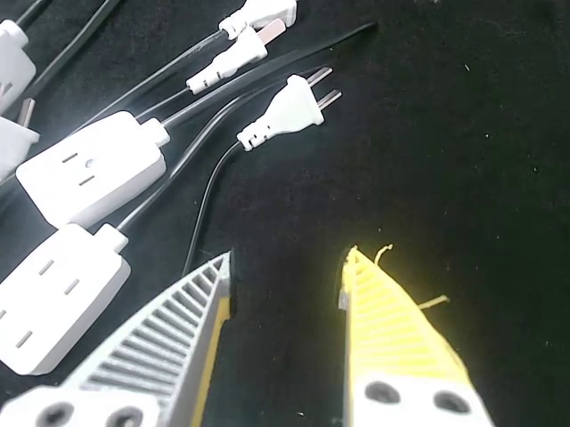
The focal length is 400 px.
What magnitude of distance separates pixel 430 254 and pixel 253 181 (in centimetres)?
8.6

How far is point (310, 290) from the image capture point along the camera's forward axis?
172mm

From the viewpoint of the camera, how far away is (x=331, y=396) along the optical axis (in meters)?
0.16

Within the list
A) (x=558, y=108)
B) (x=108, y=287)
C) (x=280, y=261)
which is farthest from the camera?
(x=558, y=108)

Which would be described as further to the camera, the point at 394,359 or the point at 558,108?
the point at 558,108

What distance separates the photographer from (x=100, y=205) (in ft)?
0.53

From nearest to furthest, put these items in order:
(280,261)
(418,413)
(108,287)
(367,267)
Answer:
(418,413) → (367,267) → (108,287) → (280,261)

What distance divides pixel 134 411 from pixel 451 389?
0.06 meters

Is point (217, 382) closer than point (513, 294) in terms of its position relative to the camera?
Yes

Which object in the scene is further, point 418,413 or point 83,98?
point 83,98

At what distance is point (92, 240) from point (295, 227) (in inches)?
3.26

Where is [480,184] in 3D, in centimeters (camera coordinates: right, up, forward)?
(9.9, 1.1, 19.6)

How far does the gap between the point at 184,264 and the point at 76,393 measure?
9.4 centimetres

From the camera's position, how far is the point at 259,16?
197 mm

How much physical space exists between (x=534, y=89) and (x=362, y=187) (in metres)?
0.12

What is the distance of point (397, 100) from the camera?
0.21 metres

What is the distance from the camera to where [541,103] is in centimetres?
21.7

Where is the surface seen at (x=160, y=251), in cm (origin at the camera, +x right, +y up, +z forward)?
(-4.8, -1.8, 17.1)

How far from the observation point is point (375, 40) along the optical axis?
0.720 feet

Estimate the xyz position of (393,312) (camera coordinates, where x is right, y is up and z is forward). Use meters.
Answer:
(0.030, -0.026, 0.102)

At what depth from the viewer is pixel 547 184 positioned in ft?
0.66

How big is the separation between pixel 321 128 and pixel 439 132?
2.37 inches

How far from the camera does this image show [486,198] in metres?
0.19
